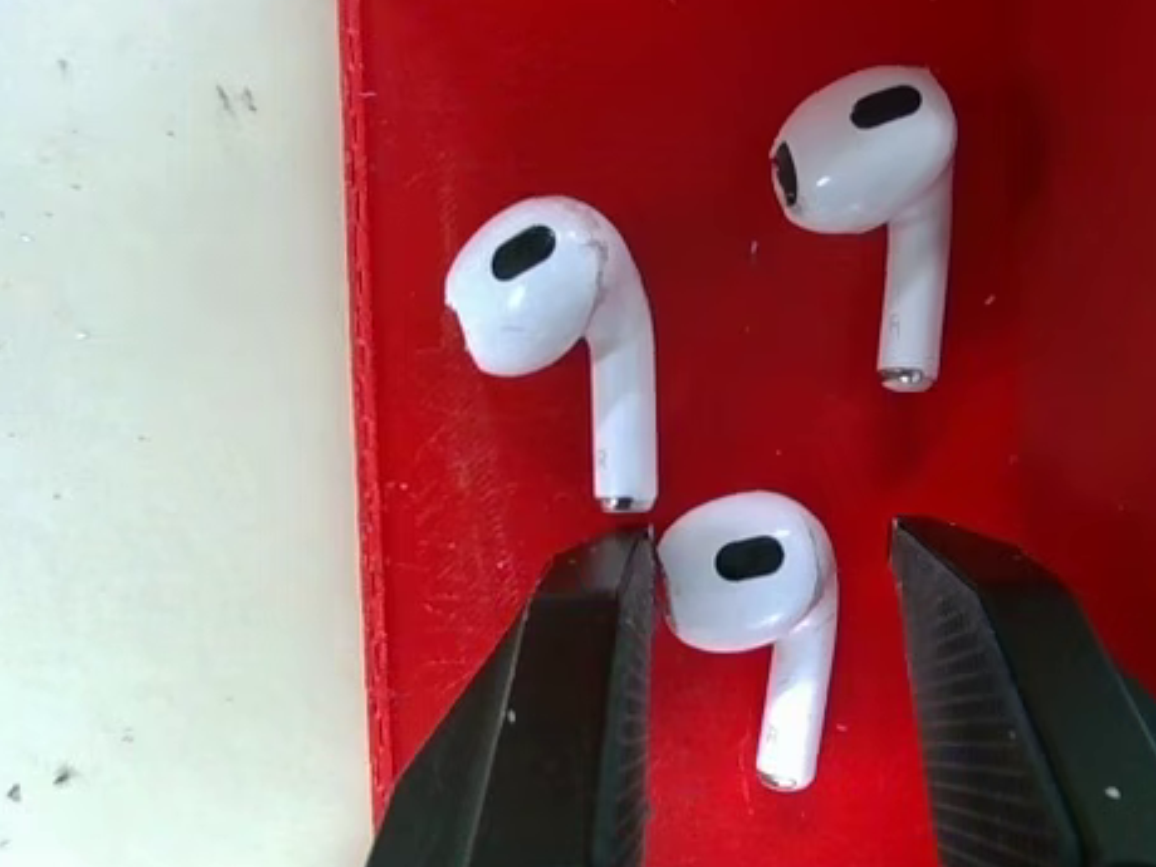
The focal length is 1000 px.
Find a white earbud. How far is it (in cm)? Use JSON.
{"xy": [544, 282], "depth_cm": 9.8}
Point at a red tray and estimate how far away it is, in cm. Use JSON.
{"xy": [604, 38], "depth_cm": 10.7}
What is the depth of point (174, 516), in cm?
11.0
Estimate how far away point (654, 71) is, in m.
0.108
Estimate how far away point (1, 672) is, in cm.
10.8
